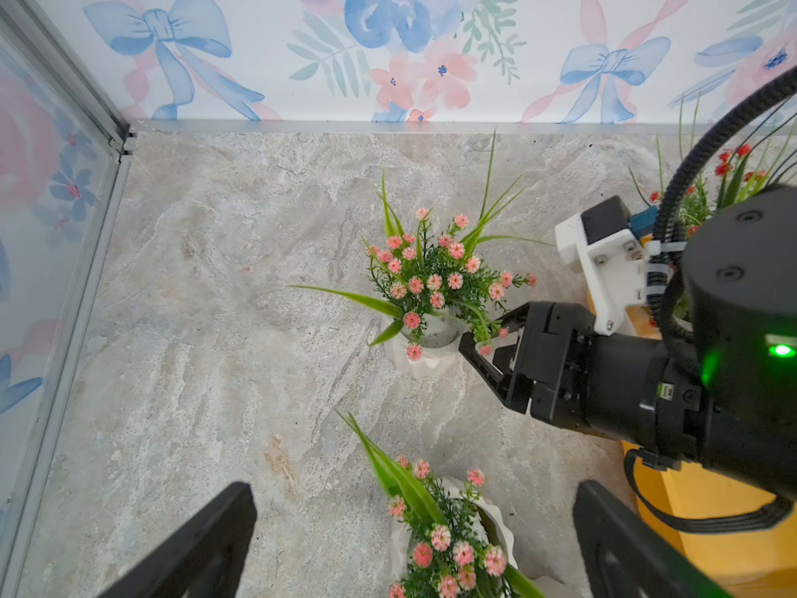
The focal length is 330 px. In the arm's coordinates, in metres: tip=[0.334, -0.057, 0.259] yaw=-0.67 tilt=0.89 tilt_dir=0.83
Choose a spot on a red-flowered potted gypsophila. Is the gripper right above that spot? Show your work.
Red-flowered potted gypsophila: pixel (454, 536)
Spot straight below the gripper: (399, 479)
Error right in the image ≈ 0.030 m
Error up in the image ≈ -0.026 m
Image right, in the arm's axes = (cos(yaw), sin(yaw)) = (cos(-0.67), sin(-0.67)) = (0.784, -0.621)
Image up, in the arm's axes = (-sin(yaw), cos(yaw)) = (0.621, 0.784)
Move = error right · image right + error up · image up = 0.030 · (0.784, -0.621) + (-0.026) · (0.621, 0.784) = (0.007, -0.039) m
New position = tip + move = (0.334, -0.057) + (0.007, -0.039) = (0.341, -0.096) m
Length of the move = √(0.007² + (-0.039)²) = 0.040 m
Lined up (within 0.02 m)? 0.040 ≥ 0.02, so no
